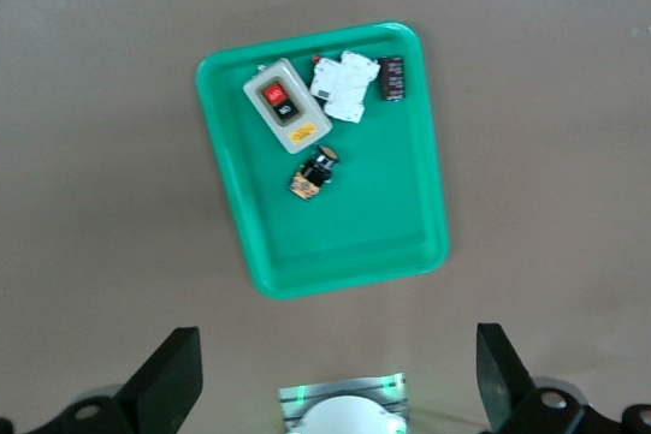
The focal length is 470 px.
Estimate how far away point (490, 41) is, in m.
0.570
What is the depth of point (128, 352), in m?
0.669
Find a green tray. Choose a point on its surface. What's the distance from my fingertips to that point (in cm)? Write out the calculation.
Where the fingertips would meet: at (341, 334), depth ≈ 16.4 cm
Green tray: at (373, 227), depth ≈ 63.3 cm
Ahead = object depth - fingertip depth = 63.3 - 16.4 = 46.9 cm
Right of the fingertips ≈ 1.4 cm
Down from the fingertips ≈ 3.3 cm
Total distance = √(ahead² + right² + down²) = √(46.9² + 1.4² + 3.3²) = 47.0 cm
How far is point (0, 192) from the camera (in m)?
0.584
